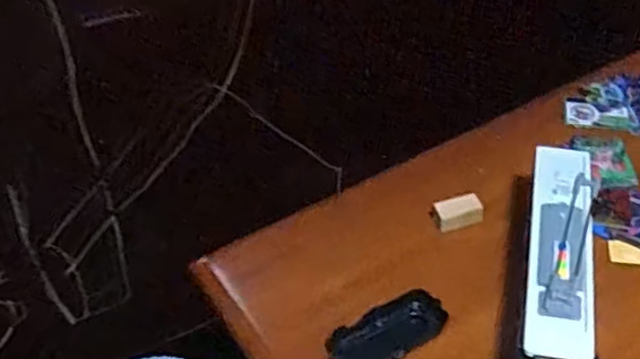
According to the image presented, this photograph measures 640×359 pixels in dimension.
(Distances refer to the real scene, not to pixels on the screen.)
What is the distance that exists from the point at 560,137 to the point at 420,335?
35.0cm

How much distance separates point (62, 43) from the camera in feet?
2.710

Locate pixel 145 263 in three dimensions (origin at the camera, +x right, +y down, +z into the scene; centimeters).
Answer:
(-24.0, 12.3, 106.6)

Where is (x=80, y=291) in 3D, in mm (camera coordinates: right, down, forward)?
(-312, 155, 1024)

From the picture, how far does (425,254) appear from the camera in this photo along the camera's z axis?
72.7 cm

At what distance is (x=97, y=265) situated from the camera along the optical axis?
1018 mm

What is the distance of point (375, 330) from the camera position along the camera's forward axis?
65.0 cm

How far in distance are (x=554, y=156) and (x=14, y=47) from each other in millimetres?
561

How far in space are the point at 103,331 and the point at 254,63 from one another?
1.464ft

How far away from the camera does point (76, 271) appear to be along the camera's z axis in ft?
3.289

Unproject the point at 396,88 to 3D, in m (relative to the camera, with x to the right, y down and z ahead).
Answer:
(0.120, -0.136, 1.059)

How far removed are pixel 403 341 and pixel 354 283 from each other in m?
0.088

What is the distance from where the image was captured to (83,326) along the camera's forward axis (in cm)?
105.1

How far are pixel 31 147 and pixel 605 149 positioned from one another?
2.194 ft

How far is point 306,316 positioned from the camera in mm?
686

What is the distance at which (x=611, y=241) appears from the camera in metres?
0.713

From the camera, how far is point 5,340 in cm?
99.2
